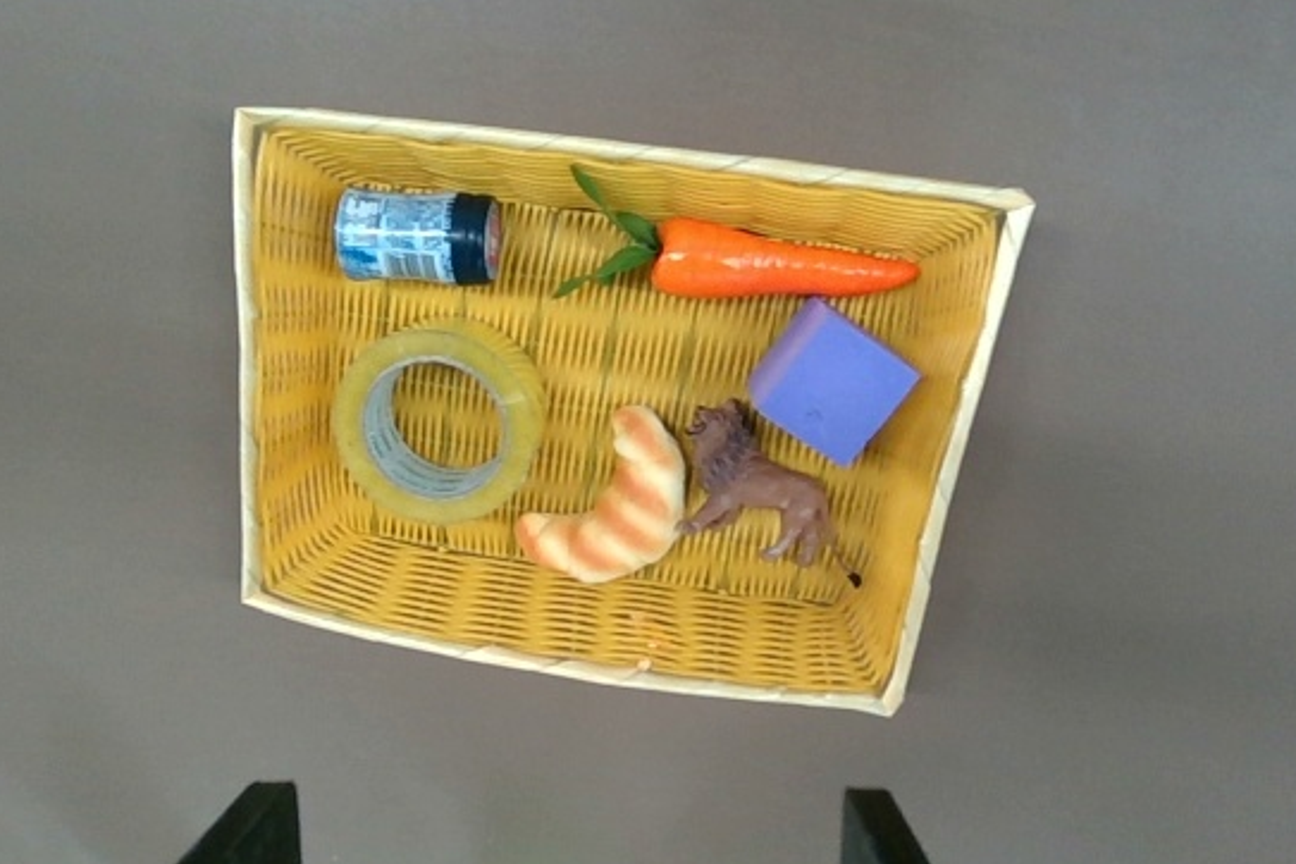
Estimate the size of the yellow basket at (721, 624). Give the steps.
Physical size ≈ 38.3 cm
Opposite edges: (241, 370), (962, 452)
Size in the image = √((962 - 241)² + (452 - 370)²) = 726 px
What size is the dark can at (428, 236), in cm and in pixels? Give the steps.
Physical size ≈ 8.4 cm
Opposite edges: (334, 232), (499, 240)
Size in the image = √((499 - 334)² + (240 - 232)²) = 165 px
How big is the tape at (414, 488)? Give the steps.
Physical size ≈ 11.7 cm
Opposite edges: (339, 452), (543, 394)
Size in the image = √((543 - 339)² + (452 - 394)²) = 212 px
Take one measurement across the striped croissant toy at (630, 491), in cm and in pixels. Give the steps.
Physical size ≈ 10.2 cm
Opposite edges: (561, 570), (675, 442)
Size in the image = √((675 - 561)² + (570 - 442)²) = 171 px
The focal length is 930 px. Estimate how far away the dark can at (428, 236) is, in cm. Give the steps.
Distance = focal length × physical size / size in the image = 930 × 8.4 / 165 = 47.3 cm
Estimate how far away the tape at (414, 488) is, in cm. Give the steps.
Distance = focal length × physical size / size in the image = 930 × 11.7 / 212 = 51.3 cm
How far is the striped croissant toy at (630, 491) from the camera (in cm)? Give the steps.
Distance = focal length × physical size / size in the image = 930 × 10.2 / 171 = 55.5 cm
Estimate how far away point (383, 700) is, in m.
0.626
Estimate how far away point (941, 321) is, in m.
0.496
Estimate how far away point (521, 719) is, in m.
0.623
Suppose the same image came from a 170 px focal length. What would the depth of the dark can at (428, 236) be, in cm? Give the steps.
Distance = focal length × physical size / size in the image = 170 × 8.4 / 165 = 8.7 cm
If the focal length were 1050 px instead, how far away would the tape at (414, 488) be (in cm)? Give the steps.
Distance = focal length × physical size / size in the image = 1050 × 11.7 / 212 = 57.9 cm
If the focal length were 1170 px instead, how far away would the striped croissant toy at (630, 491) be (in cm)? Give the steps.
Distance = focal length × physical size / size in the image = 1170 × 10.2 / 171 = 69.8 cm
